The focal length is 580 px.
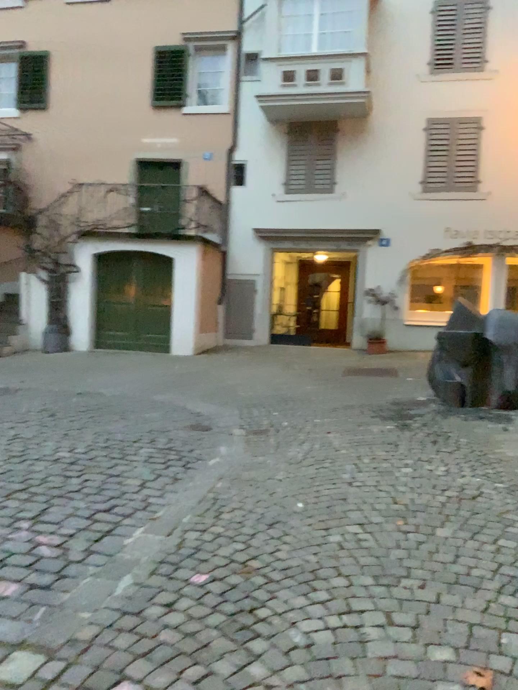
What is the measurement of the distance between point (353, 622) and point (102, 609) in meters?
1.02

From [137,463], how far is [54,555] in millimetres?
1553

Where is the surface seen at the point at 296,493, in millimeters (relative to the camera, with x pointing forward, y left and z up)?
(3832, -258, -1036)

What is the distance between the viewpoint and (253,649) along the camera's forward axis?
210 cm

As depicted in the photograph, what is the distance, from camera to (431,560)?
2842mm

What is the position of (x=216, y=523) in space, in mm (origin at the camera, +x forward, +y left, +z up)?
(3311, 242, -1066)

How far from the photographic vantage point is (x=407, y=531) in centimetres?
320

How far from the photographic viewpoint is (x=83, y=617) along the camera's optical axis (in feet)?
7.61

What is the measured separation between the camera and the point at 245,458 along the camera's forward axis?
465 cm

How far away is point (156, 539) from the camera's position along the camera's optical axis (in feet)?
10.1

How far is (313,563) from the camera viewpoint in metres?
2.81

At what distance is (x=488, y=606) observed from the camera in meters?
2.42

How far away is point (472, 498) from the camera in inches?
146

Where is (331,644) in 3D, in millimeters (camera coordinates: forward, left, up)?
(2137, -274, -1138)

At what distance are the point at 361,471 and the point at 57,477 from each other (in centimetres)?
218
